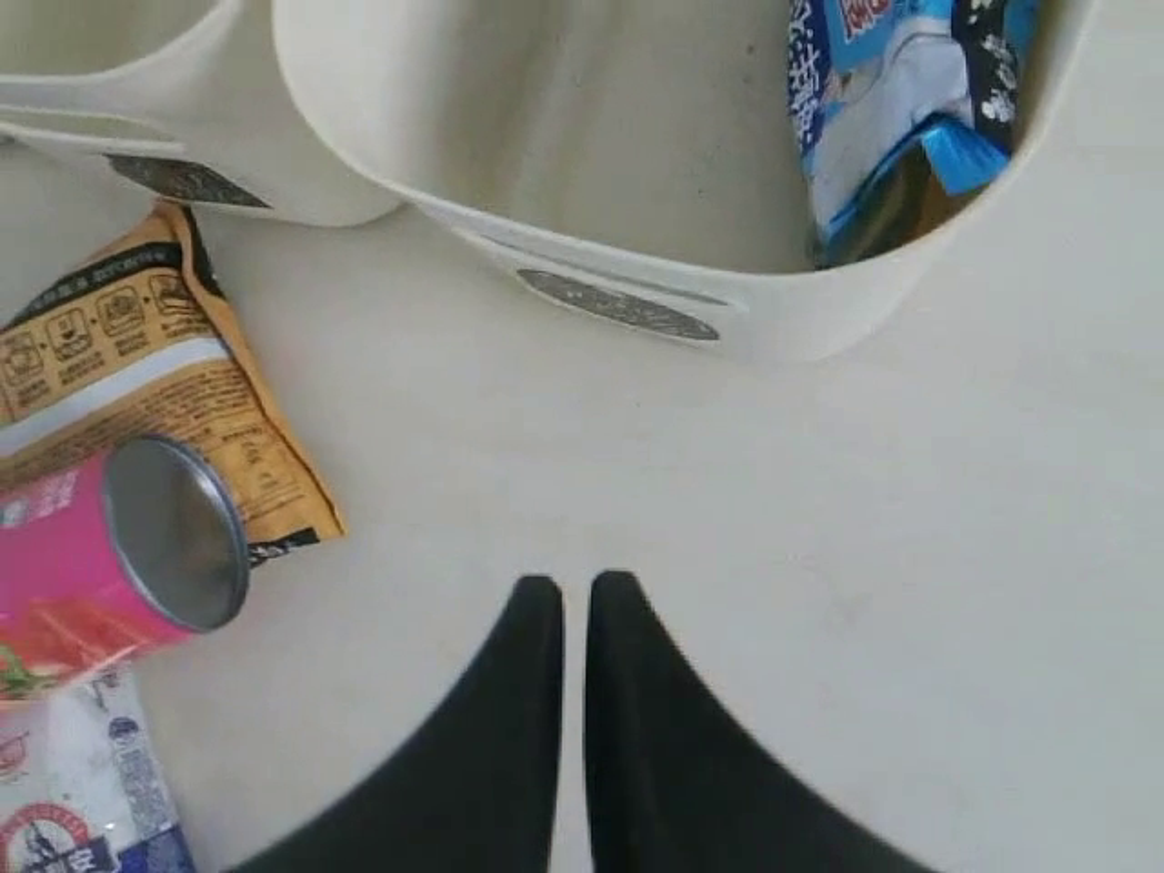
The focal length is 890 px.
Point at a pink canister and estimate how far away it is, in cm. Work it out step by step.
Position in the image: (122, 546)
Edge pixels: (67, 472), (135, 652)
Span in pixels = √((135 − 67)² + (652 − 472)²) = 192 px
Actual span ≈ 6.0 cm
Depth = focal length × actual span / span in pixels = 890 × 6.0 / 192 = 27.8 cm
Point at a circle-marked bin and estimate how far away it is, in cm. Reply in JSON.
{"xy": [164, 99], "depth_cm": 24.8}
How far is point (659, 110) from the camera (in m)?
0.351
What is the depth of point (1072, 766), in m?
0.285
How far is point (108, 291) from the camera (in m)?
0.353
